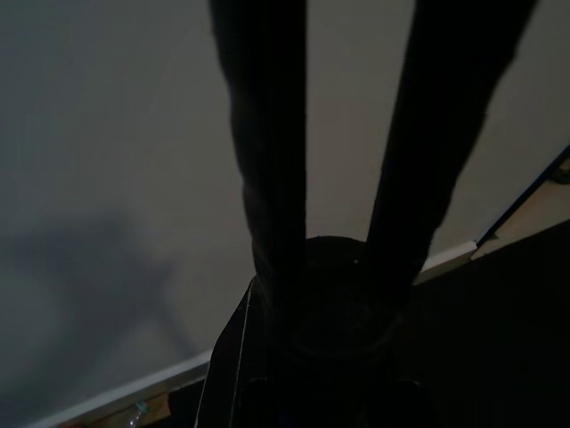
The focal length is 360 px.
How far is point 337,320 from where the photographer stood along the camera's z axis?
0.061 metres

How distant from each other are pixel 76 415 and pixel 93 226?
1.242 ft

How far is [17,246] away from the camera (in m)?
0.278

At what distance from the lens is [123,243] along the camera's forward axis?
321 millimetres

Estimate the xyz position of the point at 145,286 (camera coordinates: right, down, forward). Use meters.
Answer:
(-0.148, 0.081, 0.376)

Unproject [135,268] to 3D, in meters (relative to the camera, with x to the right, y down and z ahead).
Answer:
(-0.148, 0.058, 0.351)

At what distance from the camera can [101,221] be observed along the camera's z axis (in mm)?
294

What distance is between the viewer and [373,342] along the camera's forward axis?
60mm

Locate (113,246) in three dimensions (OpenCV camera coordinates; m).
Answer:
(-0.154, 0.033, 0.318)

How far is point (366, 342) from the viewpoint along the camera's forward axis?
6.0 centimetres

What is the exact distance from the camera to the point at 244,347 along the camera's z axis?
72 millimetres

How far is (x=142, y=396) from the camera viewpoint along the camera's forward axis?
1.793 ft

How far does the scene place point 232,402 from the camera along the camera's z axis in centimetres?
6.3
